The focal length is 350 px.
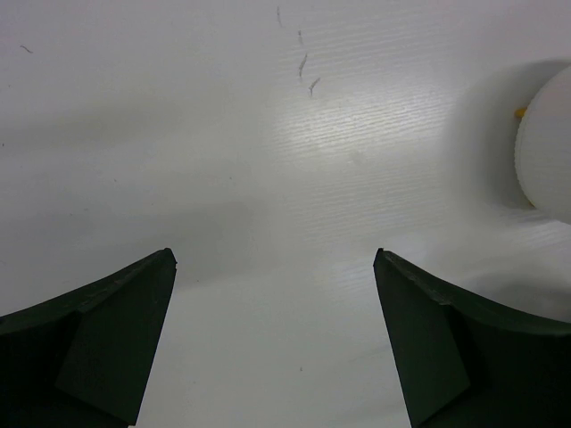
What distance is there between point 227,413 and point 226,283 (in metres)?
0.134

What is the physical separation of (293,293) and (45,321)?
0.828 feet

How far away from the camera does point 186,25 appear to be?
256mm

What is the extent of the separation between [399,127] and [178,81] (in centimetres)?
18.4

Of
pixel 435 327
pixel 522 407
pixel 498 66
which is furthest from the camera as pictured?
pixel 498 66

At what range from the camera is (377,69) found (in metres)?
0.285

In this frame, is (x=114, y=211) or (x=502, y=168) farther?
(x=502, y=168)

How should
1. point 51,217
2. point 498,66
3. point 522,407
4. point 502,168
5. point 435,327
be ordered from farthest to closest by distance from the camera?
point 502,168, point 498,66, point 51,217, point 435,327, point 522,407

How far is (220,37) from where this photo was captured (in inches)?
10.30

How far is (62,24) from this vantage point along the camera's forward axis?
243 millimetres

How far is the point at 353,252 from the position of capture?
318 millimetres

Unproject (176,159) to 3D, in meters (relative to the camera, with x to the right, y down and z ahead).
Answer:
(-0.089, -0.044, 0.275)

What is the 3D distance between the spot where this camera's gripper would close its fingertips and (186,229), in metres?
0.160

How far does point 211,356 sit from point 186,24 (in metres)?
0.276

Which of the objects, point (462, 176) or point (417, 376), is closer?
point (417, 376)

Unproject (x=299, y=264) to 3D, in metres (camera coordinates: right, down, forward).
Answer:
(0.009, 0.044, 0.312)

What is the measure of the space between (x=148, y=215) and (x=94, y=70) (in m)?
0.113

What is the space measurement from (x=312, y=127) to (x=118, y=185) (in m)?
0.162

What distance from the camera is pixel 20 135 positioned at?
0.254m

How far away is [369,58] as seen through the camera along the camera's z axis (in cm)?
28.3

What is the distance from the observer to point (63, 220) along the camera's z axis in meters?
0.271

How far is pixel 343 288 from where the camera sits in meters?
0.324

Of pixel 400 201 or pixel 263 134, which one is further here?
pixel 400 201

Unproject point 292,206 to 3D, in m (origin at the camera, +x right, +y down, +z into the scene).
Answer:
(0.003, -0.007, 0.299)

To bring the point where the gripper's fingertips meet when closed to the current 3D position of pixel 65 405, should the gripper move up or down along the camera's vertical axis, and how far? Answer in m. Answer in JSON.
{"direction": "down", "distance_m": 0.025}

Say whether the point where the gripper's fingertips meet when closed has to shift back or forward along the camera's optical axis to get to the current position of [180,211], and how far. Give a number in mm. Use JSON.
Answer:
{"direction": "forward", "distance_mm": 136}

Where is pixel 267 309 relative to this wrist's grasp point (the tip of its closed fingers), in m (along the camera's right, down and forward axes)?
(-0.013, 0.068, 0.167)
